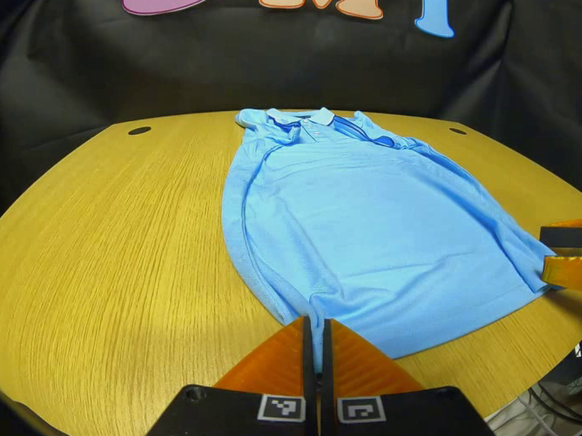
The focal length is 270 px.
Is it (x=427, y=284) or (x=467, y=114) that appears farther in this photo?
(x=467, y=114)

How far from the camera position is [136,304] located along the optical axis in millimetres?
148

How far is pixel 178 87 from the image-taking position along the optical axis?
0.546 metres

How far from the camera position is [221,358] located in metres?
0.125

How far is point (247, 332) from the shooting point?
0.141 meters

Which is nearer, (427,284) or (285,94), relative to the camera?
(427,284)

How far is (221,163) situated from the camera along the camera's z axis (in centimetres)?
33.2

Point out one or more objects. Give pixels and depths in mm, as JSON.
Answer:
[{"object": "light blue polo shirt", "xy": [362, 244], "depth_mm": 205}, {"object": "wooden table", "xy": [102, 261], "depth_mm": 175}]

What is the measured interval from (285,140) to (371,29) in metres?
0.497

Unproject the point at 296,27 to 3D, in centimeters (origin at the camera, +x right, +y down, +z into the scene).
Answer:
(-0.4, -51.2, 48.8)

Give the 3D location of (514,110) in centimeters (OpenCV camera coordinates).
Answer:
(72.8, -41.2, 59.7)

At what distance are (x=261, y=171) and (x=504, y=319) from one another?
0.289m

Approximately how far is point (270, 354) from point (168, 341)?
0.069 m

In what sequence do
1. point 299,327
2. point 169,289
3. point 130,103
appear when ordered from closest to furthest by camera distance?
1. point 299,327
2. point 169,289
3. point 130,103

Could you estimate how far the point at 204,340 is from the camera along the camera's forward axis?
0.439 feet

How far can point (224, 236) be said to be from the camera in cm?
20.7

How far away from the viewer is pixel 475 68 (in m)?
0.609

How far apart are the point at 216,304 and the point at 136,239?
0.104 meters
